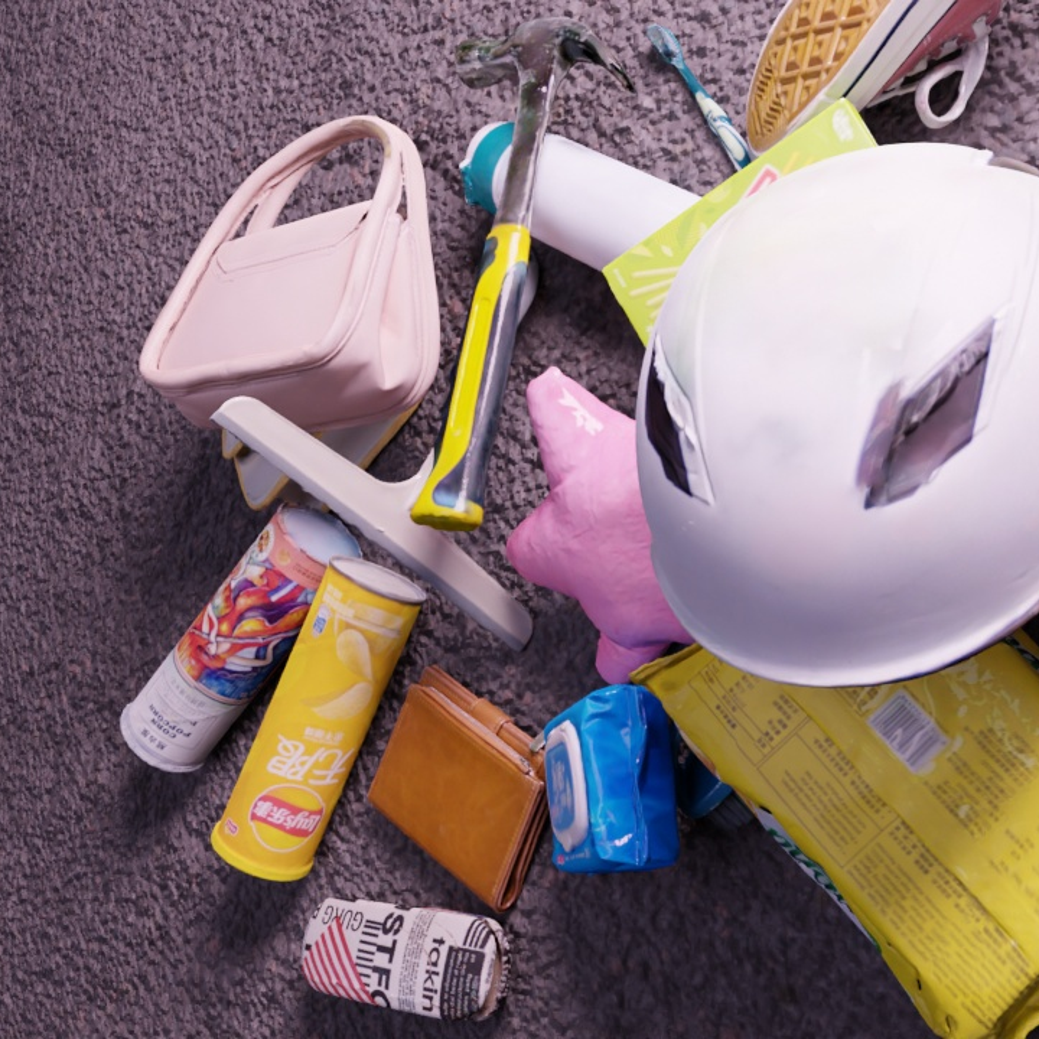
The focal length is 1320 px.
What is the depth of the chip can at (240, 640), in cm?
95.3
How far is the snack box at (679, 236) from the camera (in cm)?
69.5
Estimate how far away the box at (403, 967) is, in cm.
82.8
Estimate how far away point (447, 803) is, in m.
0.815
